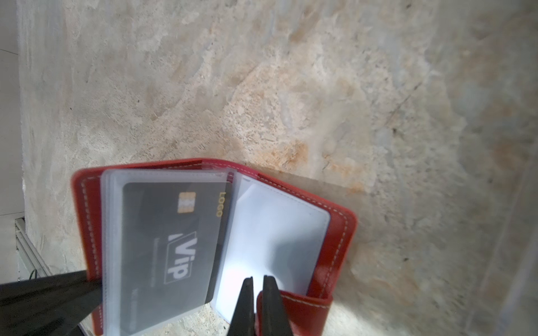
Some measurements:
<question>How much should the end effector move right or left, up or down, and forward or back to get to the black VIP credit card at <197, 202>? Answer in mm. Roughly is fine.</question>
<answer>Getting the fingertips onto the black VIP credit card at <197, 202> requires moving 36 mm left, 26 mm up and 35 mm forward.</answer>
